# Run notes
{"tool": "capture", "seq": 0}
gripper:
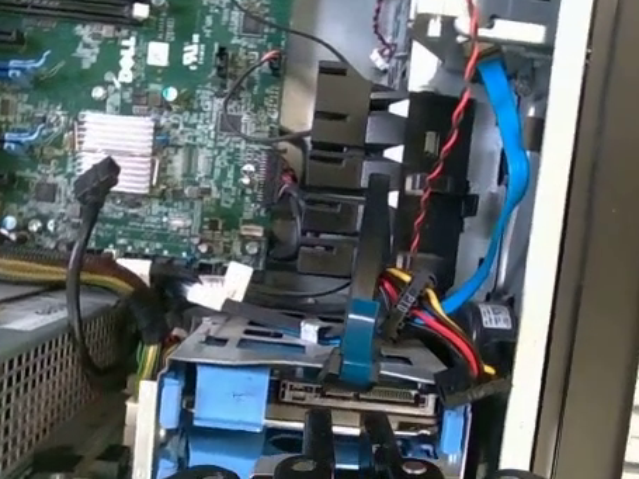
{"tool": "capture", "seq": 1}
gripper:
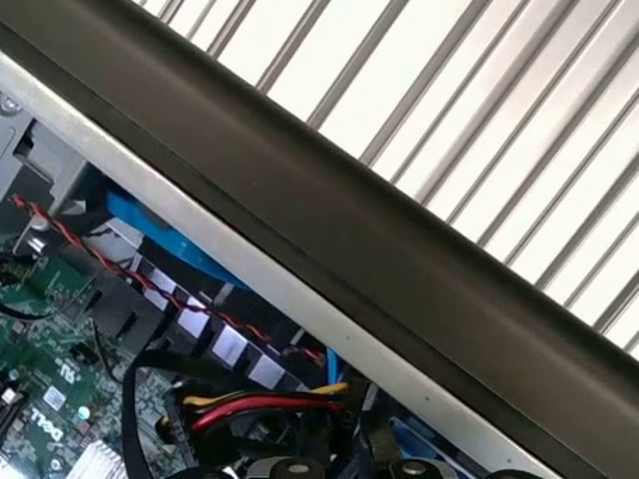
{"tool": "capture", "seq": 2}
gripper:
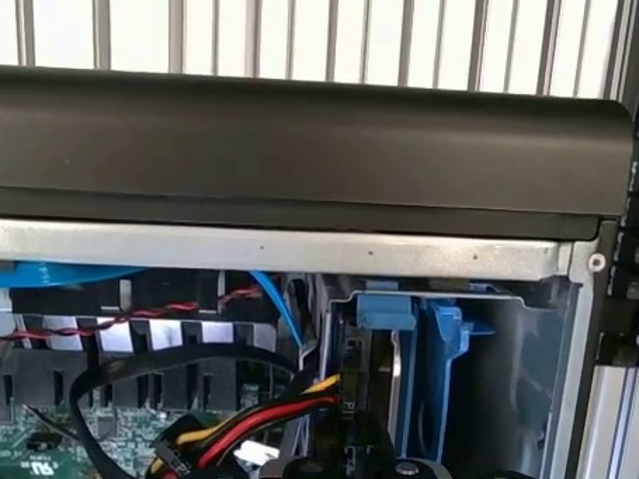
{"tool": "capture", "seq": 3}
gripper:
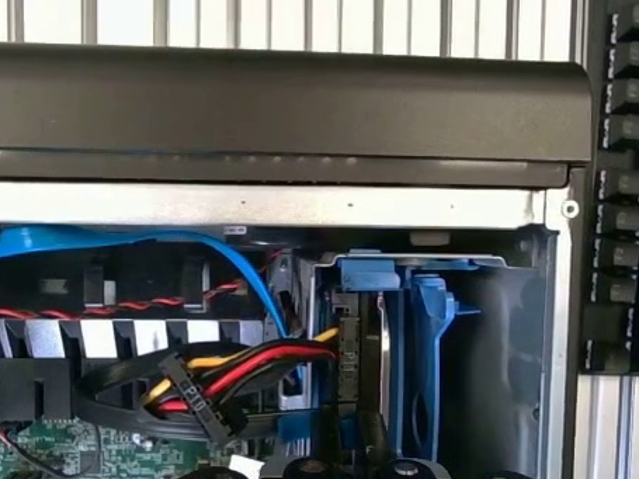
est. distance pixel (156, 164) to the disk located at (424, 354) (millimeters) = 112
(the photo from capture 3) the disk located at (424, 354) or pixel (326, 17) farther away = pixel (326, 17)
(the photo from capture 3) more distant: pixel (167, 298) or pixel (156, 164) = pixel (167, 298)
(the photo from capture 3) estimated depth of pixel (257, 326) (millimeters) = 214
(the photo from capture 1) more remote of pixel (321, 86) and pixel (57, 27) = pixel (321, 86)
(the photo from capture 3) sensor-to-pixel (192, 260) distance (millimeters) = 205
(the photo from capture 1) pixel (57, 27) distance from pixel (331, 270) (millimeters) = 117
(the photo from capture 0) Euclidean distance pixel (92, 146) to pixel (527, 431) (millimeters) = 277
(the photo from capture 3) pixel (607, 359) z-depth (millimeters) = 301
